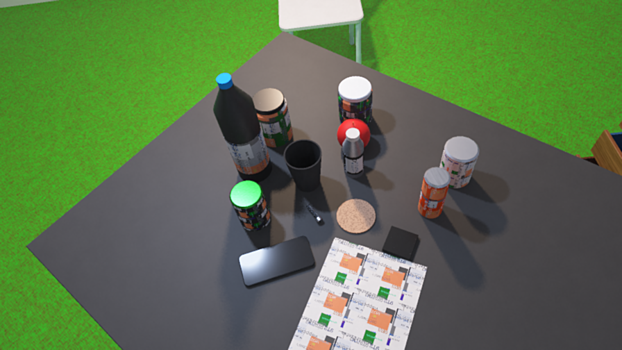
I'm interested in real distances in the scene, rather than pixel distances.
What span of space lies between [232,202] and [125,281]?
0.309 m

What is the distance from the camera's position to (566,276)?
2.883ft

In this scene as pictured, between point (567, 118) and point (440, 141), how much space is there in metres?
1.566

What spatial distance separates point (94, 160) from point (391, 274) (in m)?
2.094

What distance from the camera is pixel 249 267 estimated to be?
95.2cm

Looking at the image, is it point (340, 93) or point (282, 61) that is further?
point (282, 61)

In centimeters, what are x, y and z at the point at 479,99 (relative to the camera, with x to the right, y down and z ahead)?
(94.3, -42.2, 241.7)

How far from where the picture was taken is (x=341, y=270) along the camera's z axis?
93.5 cm

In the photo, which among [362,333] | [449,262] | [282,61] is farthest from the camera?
[282,61]

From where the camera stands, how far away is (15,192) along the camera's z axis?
2369 mm

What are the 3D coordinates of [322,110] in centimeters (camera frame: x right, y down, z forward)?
(3.2, -18.1, 121.4)

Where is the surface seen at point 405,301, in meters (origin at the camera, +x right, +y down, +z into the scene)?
(0.194, 0.259, 0.882)

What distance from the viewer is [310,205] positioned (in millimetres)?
1028

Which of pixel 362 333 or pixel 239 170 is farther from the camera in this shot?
pixel 239 170

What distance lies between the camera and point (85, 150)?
249.7cm

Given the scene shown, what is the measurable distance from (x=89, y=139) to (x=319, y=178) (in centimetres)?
201.4

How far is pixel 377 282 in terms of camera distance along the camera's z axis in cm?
91.1

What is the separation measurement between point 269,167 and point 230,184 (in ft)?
0.362

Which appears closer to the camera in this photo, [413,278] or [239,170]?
[413,278]

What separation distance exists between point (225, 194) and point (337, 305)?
395mm

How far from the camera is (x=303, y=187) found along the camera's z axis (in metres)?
1.043

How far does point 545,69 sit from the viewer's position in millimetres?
2497

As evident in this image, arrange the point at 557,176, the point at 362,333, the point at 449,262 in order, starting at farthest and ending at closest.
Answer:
the point at 557,176 → the point at 449,262 → the point at 362,333
